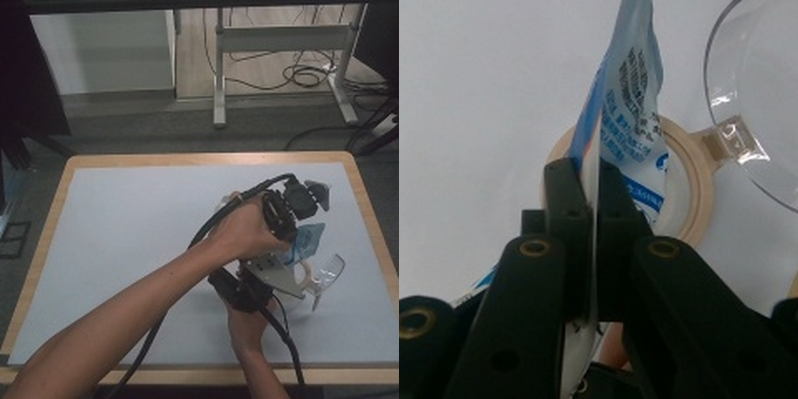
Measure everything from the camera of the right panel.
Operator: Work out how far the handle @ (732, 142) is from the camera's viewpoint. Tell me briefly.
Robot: Approximately 6.3 in.
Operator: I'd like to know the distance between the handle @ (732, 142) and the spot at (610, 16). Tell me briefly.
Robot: approx 6.4 in
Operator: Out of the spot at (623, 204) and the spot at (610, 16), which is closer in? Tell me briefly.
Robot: Going with the spot at (623, 204).
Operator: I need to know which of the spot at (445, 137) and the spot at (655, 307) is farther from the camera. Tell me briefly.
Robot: The spot at (445, 137) sits farther back.
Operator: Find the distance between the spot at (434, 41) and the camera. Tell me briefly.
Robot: 10.5 in or so.
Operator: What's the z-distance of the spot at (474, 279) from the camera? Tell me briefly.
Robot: It's 10.5 in away.
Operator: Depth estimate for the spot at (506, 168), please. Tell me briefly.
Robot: Approximately 10.6 in.
